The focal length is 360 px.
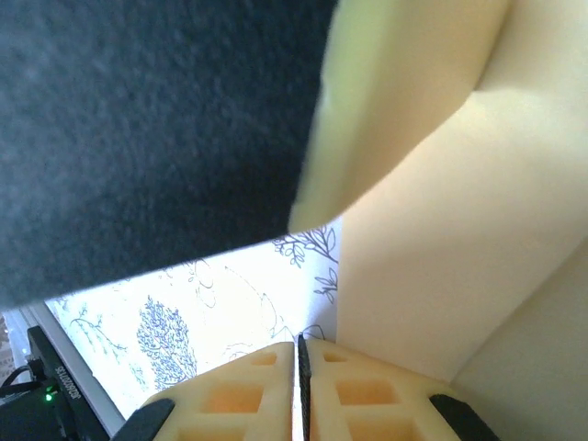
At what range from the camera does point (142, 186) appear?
3.1cm

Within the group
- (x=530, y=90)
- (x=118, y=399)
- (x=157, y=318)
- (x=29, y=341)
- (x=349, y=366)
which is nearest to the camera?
(x=530, y=90)

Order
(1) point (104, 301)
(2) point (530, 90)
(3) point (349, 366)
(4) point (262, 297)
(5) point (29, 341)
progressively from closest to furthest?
(2) point (530, 90)
(3) point (349, 366)
(4) point (262, 297)
(1) point (104, 301)
(5) point (29, 341)

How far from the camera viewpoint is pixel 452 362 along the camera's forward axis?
0.068 m

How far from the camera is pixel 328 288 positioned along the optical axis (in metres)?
0.085

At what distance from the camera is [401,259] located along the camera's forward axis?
71mm

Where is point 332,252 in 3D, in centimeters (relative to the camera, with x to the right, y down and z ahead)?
(0.8, 0.7, 8.2)

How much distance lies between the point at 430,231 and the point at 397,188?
0.033 ft

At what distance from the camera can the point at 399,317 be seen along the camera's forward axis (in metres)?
0.074

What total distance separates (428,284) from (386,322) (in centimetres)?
1.4

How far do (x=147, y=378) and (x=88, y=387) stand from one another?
0.466ft

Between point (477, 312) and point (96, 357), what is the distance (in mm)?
254

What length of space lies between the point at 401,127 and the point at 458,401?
50mm

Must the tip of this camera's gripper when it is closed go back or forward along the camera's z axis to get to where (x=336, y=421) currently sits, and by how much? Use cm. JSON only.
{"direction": "back", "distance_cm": 3.7}

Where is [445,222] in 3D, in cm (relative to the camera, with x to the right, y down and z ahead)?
(2.6, 0.0, 6.3)

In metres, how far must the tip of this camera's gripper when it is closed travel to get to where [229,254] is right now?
0.037

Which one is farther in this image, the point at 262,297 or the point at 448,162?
the point at 262,297

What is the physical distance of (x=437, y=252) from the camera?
6.5 cm

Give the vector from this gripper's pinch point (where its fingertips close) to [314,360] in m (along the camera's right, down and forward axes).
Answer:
(0.003, -0.005, -0.016)

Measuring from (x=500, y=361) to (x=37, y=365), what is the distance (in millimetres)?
419

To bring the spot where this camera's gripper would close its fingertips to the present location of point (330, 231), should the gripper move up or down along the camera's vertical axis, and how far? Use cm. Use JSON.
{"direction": "up", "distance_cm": 3.3}

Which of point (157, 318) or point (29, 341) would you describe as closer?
point (157, 318)

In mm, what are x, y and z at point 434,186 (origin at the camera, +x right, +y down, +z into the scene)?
(24, -6, 63)

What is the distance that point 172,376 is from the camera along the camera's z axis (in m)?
0.160

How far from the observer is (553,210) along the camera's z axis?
0.171ft

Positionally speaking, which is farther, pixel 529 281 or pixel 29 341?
pixel 29 341

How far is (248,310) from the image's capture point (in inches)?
4.30
